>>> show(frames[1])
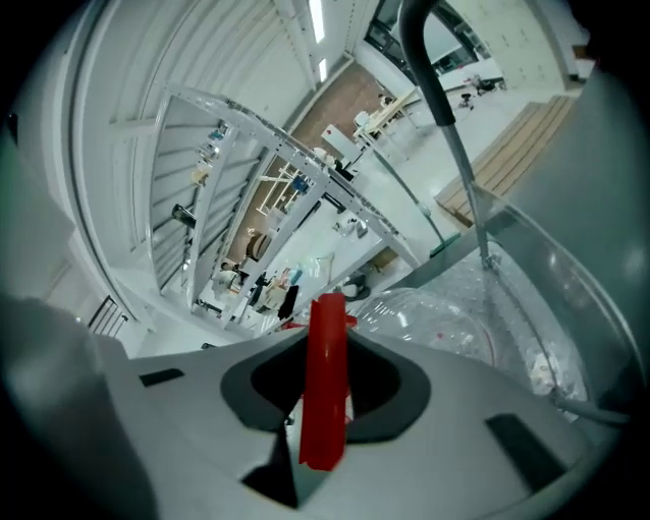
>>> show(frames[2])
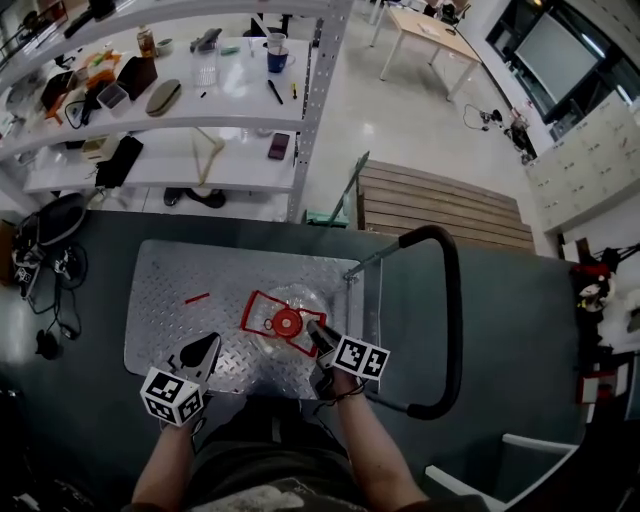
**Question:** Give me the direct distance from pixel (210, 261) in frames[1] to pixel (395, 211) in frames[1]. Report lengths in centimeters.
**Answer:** about 221 cm

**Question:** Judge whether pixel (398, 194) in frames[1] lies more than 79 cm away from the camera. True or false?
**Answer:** true

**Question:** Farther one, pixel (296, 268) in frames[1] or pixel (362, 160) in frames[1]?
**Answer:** pixel (362, 160) in frames[1]

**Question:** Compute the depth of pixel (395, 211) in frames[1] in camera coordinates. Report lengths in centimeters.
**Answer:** about 178 cm

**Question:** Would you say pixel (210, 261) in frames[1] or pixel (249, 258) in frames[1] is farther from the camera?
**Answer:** pixel (210, 261) in frames[1]

